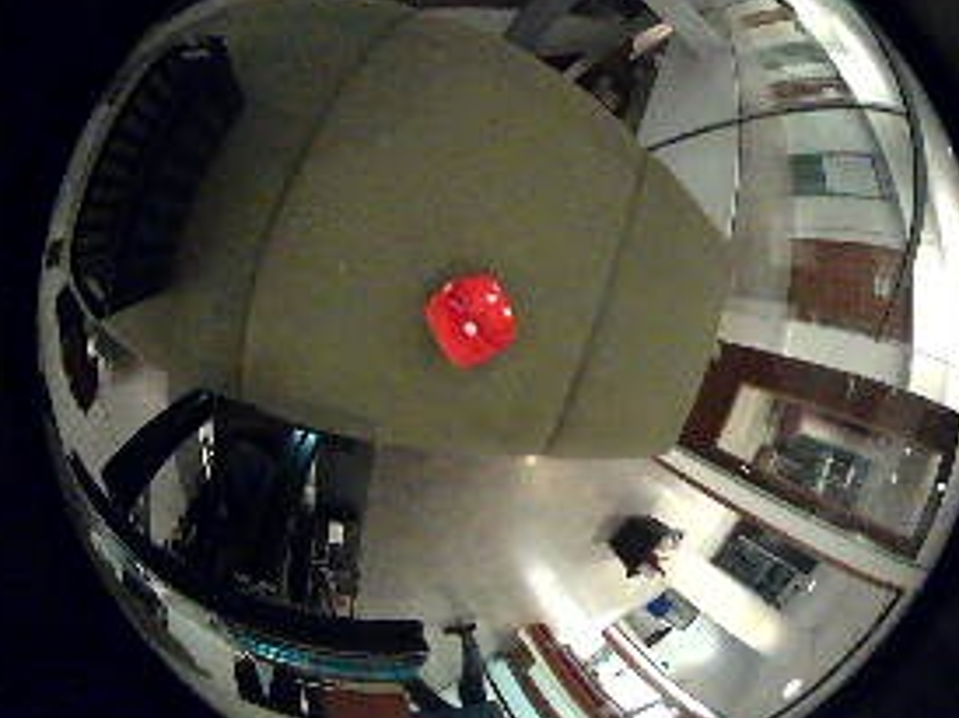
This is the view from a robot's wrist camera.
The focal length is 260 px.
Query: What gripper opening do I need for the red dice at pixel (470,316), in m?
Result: 0.11 meters
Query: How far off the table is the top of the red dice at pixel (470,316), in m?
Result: 0.07 meters
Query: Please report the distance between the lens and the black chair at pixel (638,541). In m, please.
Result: 1.36 meters
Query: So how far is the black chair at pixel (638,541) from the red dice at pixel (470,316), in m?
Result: 1.99 meters
